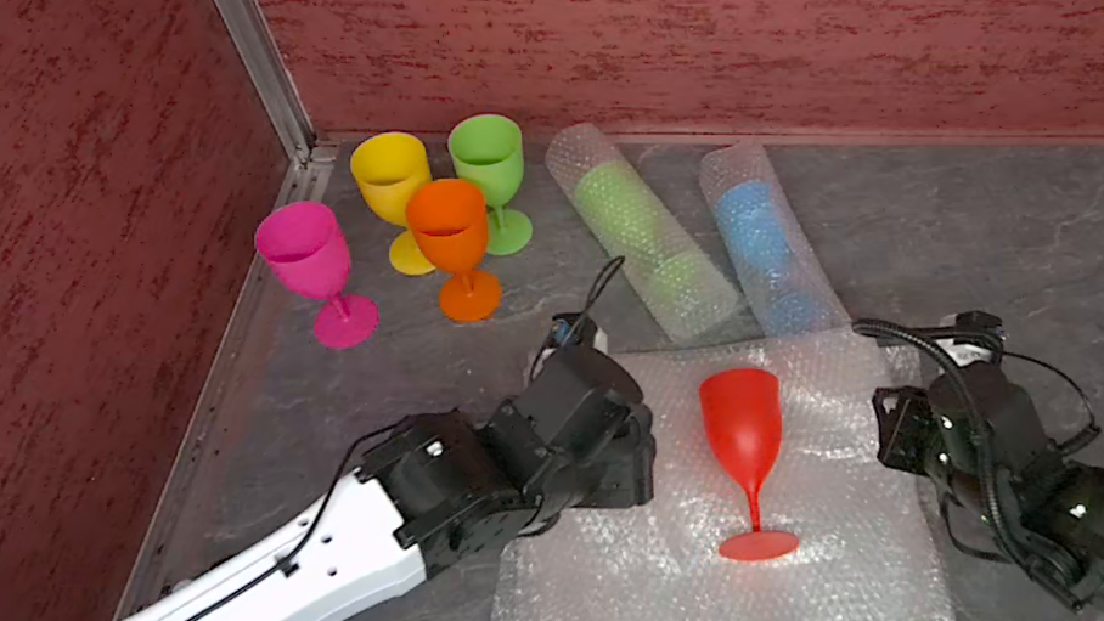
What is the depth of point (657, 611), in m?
0.814
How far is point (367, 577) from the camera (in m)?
0.469
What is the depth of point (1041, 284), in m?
1.091
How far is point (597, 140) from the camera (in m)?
1.121
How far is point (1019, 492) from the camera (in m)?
0.613
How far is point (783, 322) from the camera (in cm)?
97.2
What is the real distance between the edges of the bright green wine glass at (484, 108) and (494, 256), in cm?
20.2
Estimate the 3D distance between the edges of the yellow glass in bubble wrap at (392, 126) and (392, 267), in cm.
19.6
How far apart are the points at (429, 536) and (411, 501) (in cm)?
2.5
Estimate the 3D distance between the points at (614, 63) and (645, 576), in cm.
63.3
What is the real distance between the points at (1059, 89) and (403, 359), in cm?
92.1
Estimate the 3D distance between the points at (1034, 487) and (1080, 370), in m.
0.450
